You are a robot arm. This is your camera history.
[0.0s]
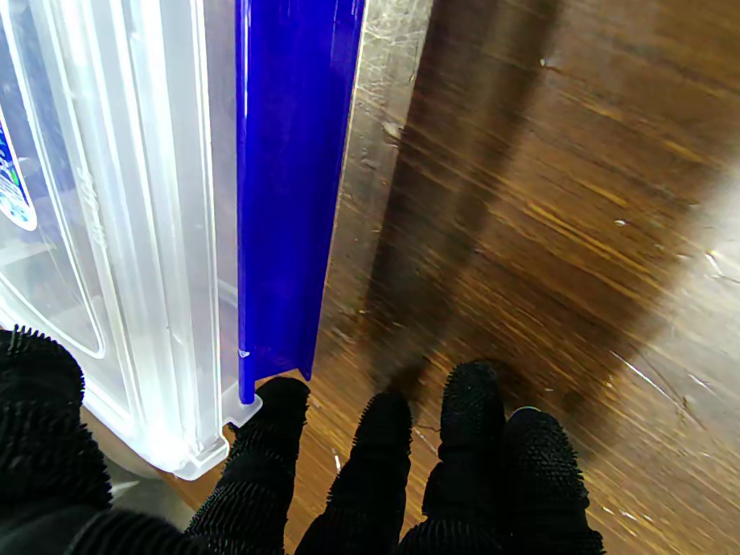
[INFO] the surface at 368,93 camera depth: 11.6 cm
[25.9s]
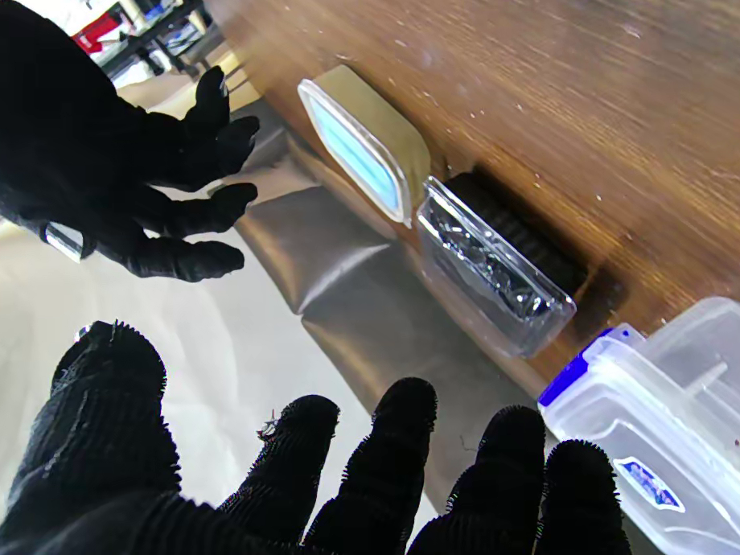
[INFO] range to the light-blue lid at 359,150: 43.7 cm
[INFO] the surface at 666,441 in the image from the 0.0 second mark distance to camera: 11.4 cm
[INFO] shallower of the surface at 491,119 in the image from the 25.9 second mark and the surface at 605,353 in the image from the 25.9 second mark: The surface at 605,353 in the image from the 25.9 second mark
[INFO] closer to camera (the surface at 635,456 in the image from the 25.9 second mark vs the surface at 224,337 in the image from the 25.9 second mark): The surface at 635,456 in the image from the 25.9 second mark
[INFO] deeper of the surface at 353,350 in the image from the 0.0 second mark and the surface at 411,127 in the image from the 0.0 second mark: The surface at 353,350 in the image from the 0.0 second mark
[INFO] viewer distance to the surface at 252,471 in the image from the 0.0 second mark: 9.5 cm
